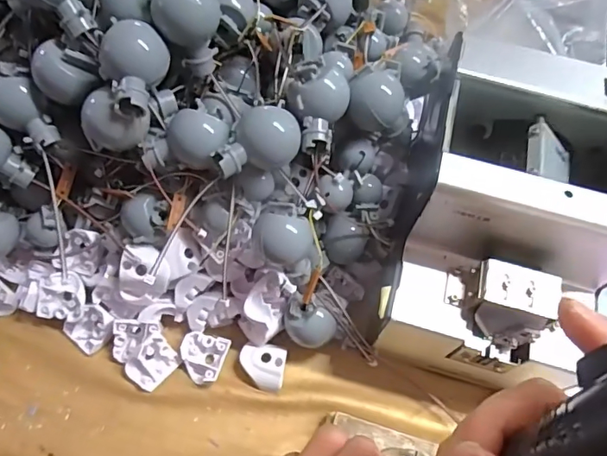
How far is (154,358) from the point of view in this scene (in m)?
0.34

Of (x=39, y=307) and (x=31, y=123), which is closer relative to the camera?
(x=31, y=123)

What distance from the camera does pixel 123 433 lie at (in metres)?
0.32

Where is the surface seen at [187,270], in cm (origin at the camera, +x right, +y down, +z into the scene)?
(-7.8, 2.9, 33.4)

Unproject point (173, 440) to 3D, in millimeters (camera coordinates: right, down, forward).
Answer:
(-84, 138, 321)

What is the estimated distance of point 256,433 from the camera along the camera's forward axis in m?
0.33

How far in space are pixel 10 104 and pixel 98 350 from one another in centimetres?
16.9

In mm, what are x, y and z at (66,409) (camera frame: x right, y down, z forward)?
(-158, 121, 328)

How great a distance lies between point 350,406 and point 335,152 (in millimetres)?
173

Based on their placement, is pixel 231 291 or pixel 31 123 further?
pixel 231 291

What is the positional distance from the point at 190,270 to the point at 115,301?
0.06 m

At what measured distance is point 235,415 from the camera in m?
0.33

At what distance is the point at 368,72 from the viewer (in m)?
0.31

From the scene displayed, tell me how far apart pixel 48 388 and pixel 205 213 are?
0.530 feet

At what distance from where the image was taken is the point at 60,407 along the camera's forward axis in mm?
328

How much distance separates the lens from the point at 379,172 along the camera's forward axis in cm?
36.6

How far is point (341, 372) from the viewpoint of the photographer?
354 mm

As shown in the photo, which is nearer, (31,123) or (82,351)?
(31,123)

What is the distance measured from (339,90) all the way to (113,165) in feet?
0.51

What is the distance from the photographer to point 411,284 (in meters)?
0.30

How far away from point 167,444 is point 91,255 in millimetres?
138
